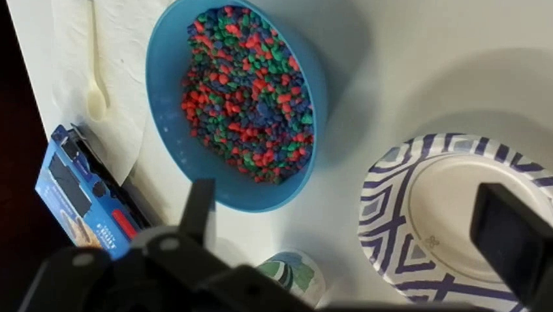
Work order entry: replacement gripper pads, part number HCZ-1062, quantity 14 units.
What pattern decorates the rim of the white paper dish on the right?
Dark blue geometric lines

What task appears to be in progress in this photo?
A gripper appears to be positioned over a table to handle or transfer small colored pieces between containers.

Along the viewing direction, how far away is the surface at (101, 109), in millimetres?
582

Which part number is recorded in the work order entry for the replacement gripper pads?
The recorded part number is HCZ-1062.

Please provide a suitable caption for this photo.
A gripper hovers above a white table holding a blue bowl of multicolored pieces, a patterned paper dish and a spoon.

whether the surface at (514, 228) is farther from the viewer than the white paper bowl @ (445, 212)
no

